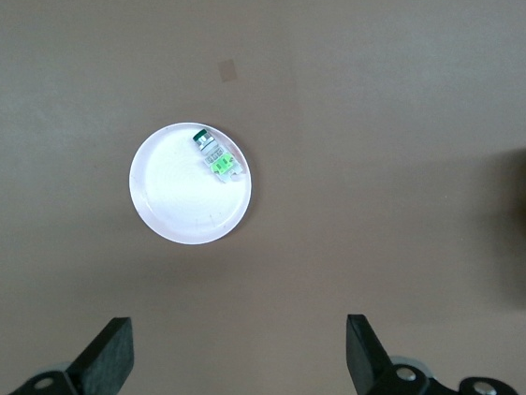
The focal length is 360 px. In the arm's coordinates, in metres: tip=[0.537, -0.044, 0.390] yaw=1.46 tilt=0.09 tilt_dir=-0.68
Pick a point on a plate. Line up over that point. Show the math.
Plate: at (182, 200)
Spot straight below the gripper: (270, 185)
Gap right in the picture ≈ -0.138 m
Gap up in the picture ≈ -0.022 m
Picture right, in the arm's axes = (cos(yaw), sin(yaw)) = (cos(1.46), sin(1.46)) = (0.111, 0.994)
Picture up, in the arm's axes = (-sin(yaw), cos(yaw)) = (-0.994, 0.111)
Move = gap right × picture right + gap up × picture up = -0.138 × (0.111, 0.994) + (-0.022) × (-0.994, 0.111) = (0.007, -0.140) m
Goal = tip + move = (0.537, -0.044) + (0.007, -0.140) = (0.544, -0.184) m
Length of the move = √(0.007² + (-0.140)²) = 0.140 m
Lined up before the move (within 0.02 m)? 0.140 ≥ 0.02, so no
